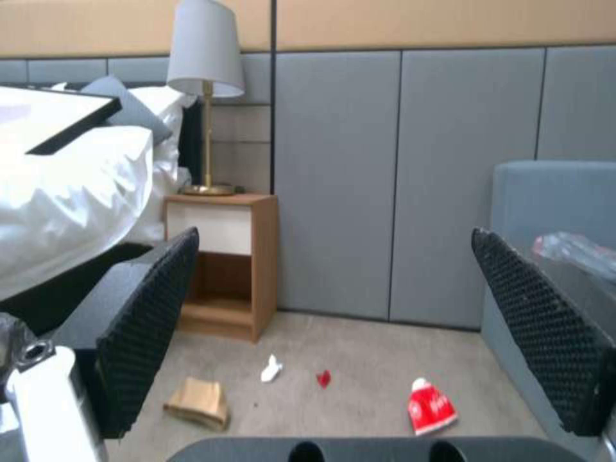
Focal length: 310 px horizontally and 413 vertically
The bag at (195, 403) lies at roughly 0.84 metres from the camera.
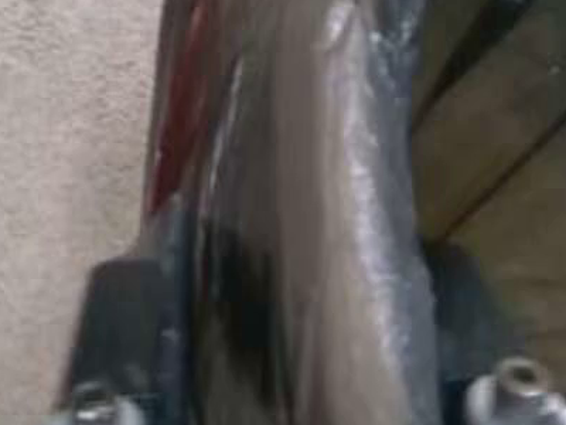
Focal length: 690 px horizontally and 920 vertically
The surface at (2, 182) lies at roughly 0.28 metres from the camera.
